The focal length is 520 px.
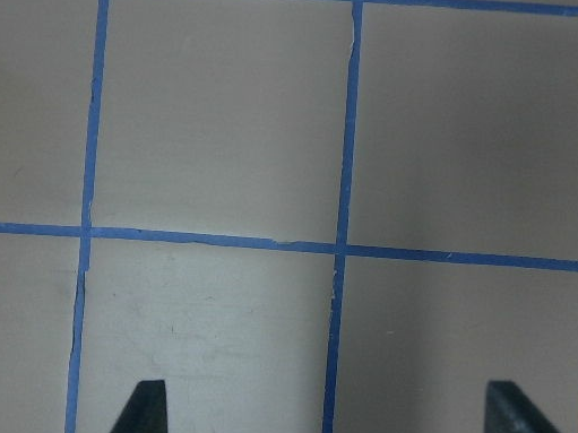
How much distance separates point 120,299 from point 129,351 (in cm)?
4.9

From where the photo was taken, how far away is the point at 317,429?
486mm

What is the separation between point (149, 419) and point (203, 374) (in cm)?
37.0

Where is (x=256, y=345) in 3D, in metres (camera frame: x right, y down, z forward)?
(-0.030, 0.119, 0.484)

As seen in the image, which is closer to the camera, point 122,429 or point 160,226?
point 122,429

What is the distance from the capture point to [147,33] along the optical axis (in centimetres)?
47.9

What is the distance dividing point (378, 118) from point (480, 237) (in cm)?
14.5

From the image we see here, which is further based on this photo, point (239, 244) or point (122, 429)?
point (239, 244)

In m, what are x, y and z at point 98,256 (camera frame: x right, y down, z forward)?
(-0.176, 0.037, 0.483)

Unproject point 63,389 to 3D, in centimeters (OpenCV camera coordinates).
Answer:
(-20.8, 16.0, 48.4)

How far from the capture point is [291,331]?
1.589 feet

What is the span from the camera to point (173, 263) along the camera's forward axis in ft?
1.58

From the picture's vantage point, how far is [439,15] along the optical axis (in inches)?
18.88

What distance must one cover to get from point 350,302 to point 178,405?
0.18m

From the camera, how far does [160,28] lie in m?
0.48

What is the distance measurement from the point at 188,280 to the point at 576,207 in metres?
0.36

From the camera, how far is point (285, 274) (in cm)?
48.4

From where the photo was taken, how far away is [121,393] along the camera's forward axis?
0.48 m

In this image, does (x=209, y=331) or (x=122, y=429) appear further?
(x=209, y=331)

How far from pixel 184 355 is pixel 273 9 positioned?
330mm

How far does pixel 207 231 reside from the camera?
48.3cm
